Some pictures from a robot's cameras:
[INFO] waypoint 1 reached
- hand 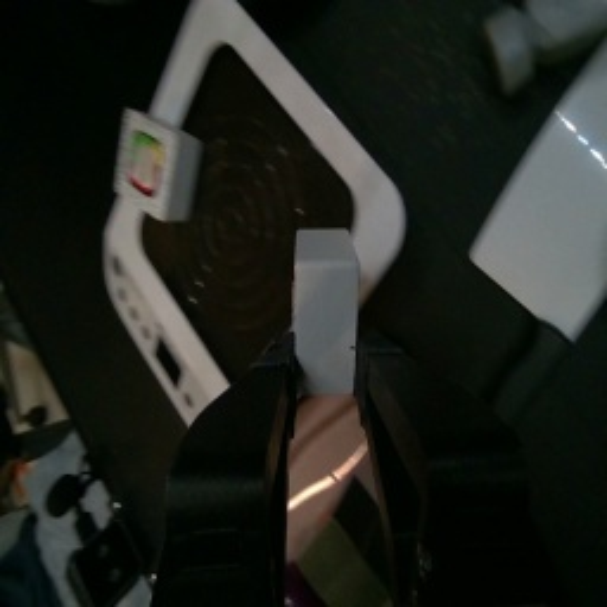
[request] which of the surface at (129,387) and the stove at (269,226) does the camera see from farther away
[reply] the surface at (129,387)
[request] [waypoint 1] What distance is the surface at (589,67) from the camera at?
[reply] 14.7 cm
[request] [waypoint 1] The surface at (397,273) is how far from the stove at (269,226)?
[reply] 7.5 cm
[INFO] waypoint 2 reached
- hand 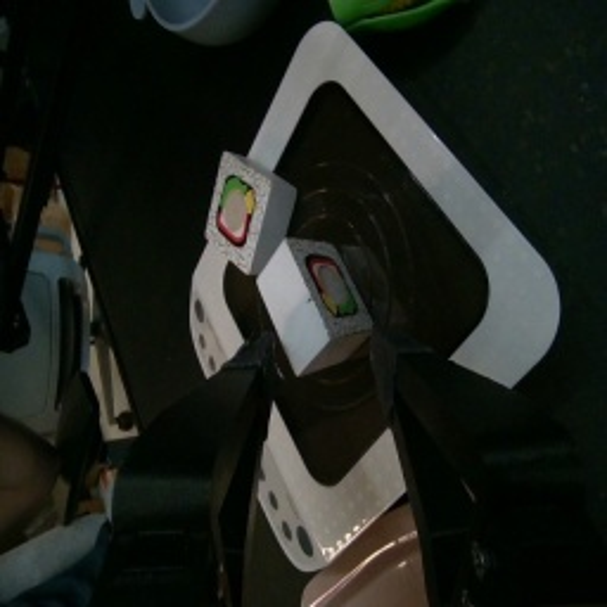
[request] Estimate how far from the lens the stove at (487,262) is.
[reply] 13.5 cm
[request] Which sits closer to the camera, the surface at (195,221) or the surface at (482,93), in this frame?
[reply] the surface at (482,93)
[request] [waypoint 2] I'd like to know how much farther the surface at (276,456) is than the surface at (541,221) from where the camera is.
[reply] 6.4 cm
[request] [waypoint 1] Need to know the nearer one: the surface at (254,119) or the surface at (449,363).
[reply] the surface at (449,363)
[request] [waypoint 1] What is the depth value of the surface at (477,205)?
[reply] 17.0 cm
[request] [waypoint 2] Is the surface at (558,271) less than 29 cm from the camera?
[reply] yes
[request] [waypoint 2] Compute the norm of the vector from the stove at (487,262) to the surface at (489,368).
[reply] 2.9 cm
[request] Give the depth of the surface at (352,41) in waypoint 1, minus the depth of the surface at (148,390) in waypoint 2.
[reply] -12.4 cm
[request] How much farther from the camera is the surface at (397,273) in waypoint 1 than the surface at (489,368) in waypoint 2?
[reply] 5.7 cm
